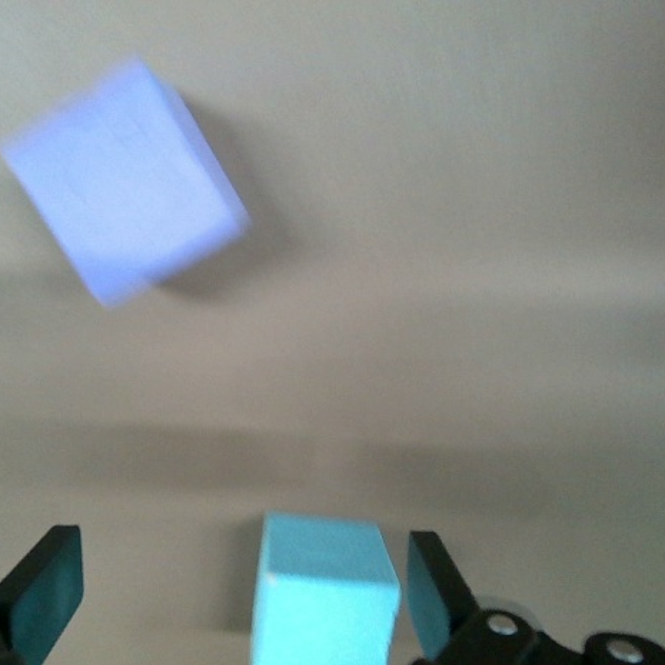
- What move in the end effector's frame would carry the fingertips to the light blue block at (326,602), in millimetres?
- The gripper should go 30 mm right, 51 mm down and 66 mm forward.
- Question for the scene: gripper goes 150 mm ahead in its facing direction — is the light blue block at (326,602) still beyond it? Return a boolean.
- False
